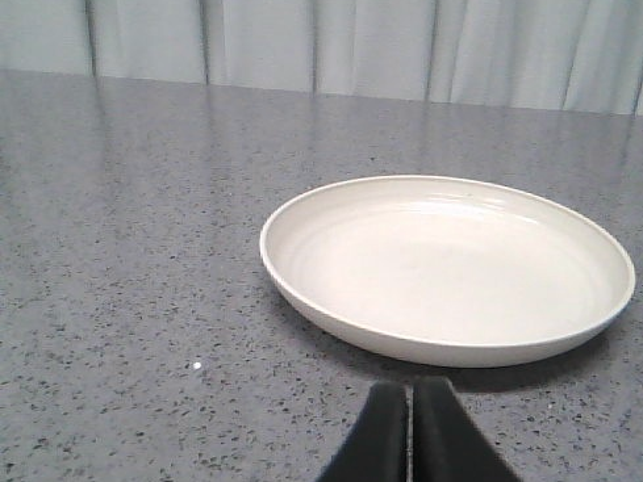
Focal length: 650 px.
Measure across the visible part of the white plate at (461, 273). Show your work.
Real size ≈ 18.2 cm
Edge pixels: (259, 248), (632, 295)
Size in the image = √((632 - 259)² + (295 - 248)²) = 376 px
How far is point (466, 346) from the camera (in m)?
0.26
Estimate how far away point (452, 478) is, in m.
0.08
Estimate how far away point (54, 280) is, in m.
0.34
